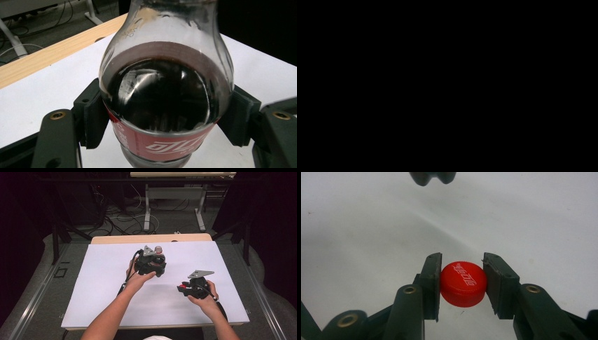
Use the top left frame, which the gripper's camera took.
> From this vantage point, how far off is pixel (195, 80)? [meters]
I'd estimate 0.066 m.
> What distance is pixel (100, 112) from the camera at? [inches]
About 3.3 in from the camera.
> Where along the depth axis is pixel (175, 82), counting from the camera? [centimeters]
6.6 cm or so.
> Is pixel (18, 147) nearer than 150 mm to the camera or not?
Yes.
